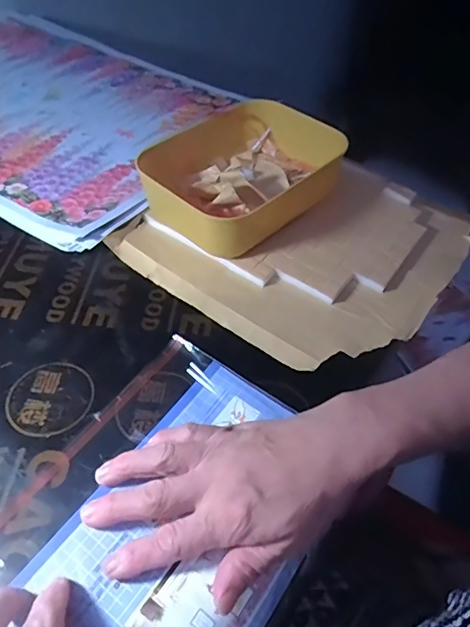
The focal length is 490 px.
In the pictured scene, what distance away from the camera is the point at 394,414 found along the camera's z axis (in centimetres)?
29.2

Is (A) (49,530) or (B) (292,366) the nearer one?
(A) (49,530)

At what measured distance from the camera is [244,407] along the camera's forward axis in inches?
14.40

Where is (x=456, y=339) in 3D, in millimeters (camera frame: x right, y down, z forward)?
(658, 78, 1451)

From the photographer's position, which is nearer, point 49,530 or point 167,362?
point 49,530

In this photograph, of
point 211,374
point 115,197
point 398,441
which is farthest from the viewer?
point 115,197

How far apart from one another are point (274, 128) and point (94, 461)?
0.40 m

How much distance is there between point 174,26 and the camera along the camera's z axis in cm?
95.5

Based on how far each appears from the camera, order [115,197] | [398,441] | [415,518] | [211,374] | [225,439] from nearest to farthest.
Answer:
[398,441]
[225,439]
[211,374]
[115,197]
[415,518]

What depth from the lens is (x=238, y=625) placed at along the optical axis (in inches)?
11.10

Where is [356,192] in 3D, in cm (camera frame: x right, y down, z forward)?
(12.6, -12.5, 50.7)

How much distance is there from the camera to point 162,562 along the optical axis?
28.1 centimetres

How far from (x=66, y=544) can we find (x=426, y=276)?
0.36 meters

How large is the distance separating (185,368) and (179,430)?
67 millimetres

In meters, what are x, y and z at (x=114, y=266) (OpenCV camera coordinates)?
(-0.112, -0.043, 0.457)

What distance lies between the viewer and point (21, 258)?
46.2 cm

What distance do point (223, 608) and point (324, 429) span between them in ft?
0.37

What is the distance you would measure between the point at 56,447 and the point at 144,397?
2.75 inches

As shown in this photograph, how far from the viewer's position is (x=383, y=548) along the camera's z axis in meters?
0.68

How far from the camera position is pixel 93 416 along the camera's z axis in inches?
14.06

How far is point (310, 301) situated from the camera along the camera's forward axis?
17.26 inches

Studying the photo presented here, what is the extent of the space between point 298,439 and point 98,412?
0.15 meters

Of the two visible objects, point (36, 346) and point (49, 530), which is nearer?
point (49, 530)
